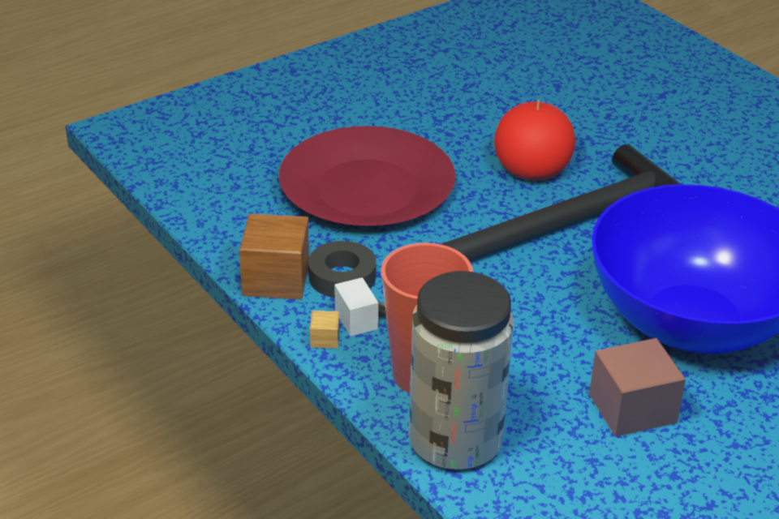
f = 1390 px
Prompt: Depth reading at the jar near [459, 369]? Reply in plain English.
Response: I'd say 1.02 meters.

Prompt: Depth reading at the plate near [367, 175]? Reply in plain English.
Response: I'd say 1.41 meters.

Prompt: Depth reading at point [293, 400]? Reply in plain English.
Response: I'd say 2.04 meters.

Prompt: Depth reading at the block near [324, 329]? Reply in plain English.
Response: I'd say 1.19 meters.

